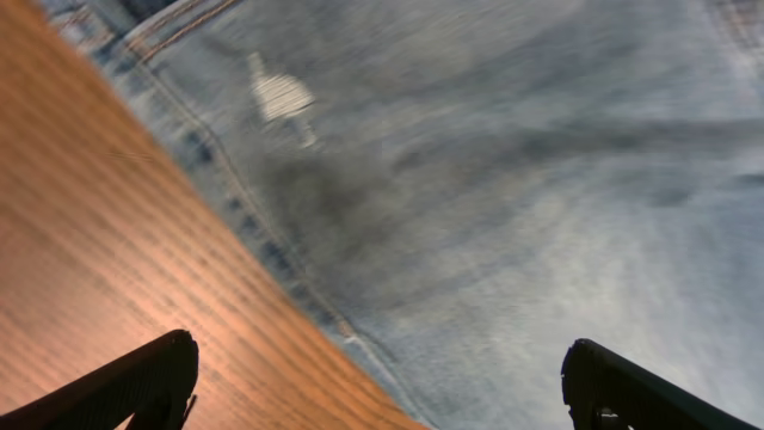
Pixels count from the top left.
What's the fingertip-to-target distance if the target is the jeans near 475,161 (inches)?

4.1

